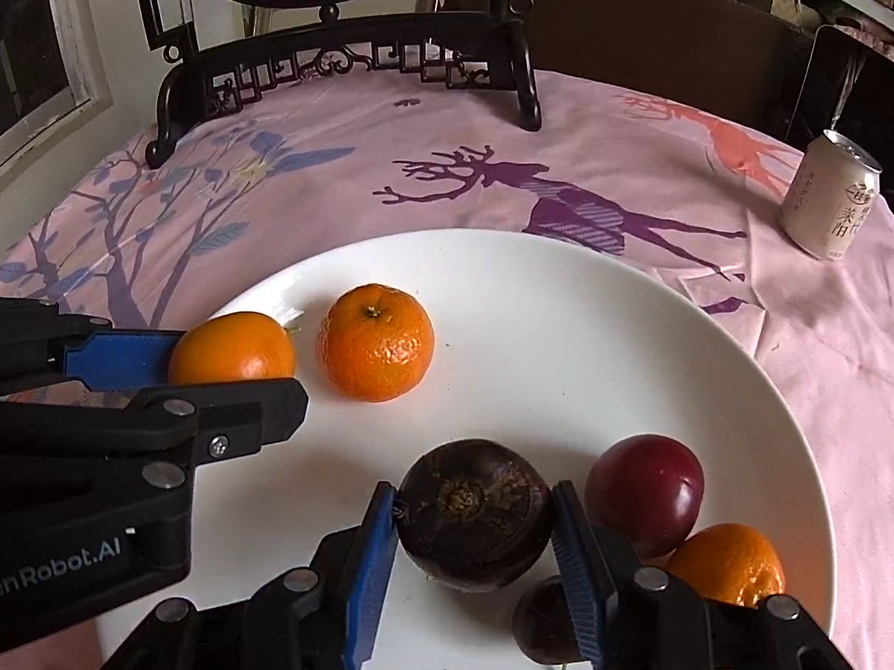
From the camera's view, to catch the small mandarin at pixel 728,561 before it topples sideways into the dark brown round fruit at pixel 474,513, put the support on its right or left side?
left
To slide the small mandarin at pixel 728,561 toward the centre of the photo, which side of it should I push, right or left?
right
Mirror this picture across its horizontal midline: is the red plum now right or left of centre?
right
